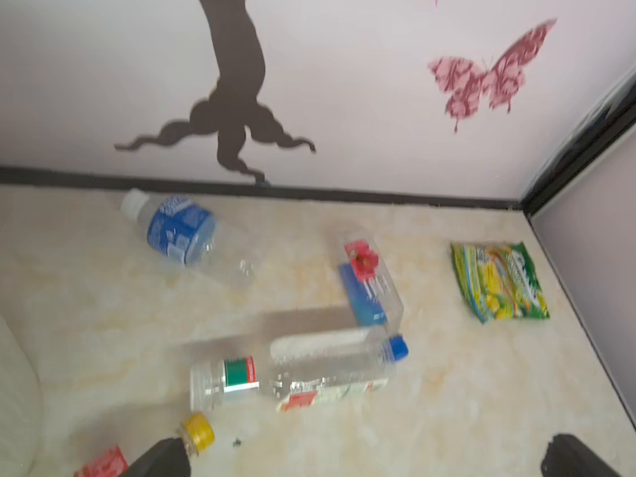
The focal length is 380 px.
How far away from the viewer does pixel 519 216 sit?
707mm

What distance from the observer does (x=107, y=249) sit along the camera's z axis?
0.458m

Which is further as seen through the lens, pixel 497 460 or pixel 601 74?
pixel 601 74

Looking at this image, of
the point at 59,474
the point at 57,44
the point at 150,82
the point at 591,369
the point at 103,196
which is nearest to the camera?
the point at 59,474

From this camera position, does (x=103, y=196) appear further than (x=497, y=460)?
Yes

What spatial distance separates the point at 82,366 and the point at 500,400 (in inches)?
19.13

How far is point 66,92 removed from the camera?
44.8 centimetres

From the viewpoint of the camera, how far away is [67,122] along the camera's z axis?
18.71 inches

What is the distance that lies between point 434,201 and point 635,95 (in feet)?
1.175

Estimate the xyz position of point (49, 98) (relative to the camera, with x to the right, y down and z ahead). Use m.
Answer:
(-0.285, -0.141, 0.450)

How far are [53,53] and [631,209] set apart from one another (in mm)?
819

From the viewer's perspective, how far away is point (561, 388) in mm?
516

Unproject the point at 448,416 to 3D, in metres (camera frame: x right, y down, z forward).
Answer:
(0.164, 0.207, 0.451)

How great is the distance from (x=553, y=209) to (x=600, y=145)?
144 mm

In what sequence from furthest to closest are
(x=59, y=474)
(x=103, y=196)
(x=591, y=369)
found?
1. (x=591, y=369)
2. (x=103, y=196)
3. (x=59, y=474)

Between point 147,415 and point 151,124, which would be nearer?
point 147,415

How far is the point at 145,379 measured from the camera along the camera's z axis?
0.395 metres

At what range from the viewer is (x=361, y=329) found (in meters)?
0.438

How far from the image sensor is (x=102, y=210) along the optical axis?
483mm

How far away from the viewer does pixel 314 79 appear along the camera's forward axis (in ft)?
1.606

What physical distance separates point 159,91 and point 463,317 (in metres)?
0.485

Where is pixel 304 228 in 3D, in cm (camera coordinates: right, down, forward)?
(-1.5, -1.3, 54.8)

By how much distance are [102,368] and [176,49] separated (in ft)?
1.034
